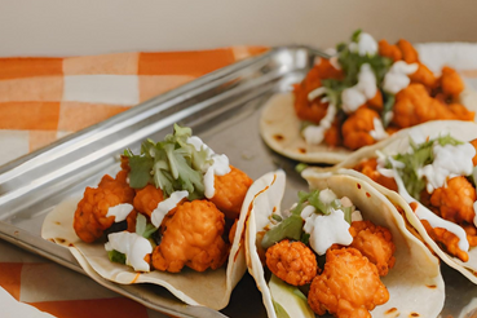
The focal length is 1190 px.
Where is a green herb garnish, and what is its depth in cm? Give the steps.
Location: (169, 164)
Opposite edges: (129, 164), (204, 164)
Size in pixels = 204 - 129 = 75 px
Actual size ≈ 4.3 cm
Depth = focal length × actual size / size in pixels = 1190 × 4.3 / 75 = 68.2 cm
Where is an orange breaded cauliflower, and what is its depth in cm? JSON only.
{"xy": [348, 290], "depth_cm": 63.1}
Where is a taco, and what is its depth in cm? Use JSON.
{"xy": [467, 195], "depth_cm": 70.4}
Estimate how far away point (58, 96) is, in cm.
89.8
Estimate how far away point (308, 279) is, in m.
0.642
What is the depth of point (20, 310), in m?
0.621
